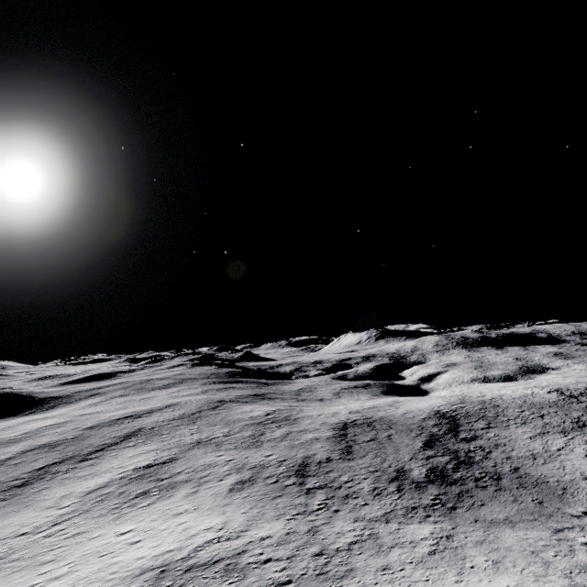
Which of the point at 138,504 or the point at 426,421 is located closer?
the point at 138,504

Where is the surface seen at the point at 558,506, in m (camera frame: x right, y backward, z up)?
(24.72, -27.42, -19.92)

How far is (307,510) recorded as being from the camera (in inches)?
1094

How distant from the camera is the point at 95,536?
88.4 ft

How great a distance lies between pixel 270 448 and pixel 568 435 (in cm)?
4323

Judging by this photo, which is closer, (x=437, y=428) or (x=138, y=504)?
(x=138, y=504)

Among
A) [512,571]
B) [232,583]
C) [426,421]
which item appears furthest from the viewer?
[426,421]

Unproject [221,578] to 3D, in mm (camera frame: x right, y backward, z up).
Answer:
(-4554, -18562, -18011)

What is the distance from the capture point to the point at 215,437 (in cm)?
5266

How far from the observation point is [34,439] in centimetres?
6538

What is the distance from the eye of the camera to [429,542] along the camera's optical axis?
22578mm

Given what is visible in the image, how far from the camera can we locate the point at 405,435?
46.4m

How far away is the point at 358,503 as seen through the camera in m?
29.0

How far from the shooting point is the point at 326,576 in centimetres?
1853

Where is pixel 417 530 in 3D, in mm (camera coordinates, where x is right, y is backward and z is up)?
(10315, -24359, -19678)

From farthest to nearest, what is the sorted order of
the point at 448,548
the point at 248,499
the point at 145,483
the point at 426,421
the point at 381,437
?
the point at 426,421 → the point at 381,437 → the point at 145,483 → the point at 248,499 → the point at 448,548

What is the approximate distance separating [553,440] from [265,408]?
55290mm

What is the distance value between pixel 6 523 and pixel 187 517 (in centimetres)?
2384

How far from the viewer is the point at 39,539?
93.7ft

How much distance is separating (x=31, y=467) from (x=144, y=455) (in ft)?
64.6

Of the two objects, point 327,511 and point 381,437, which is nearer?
point 327,511

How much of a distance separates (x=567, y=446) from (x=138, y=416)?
83638mm

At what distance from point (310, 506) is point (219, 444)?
999 inches
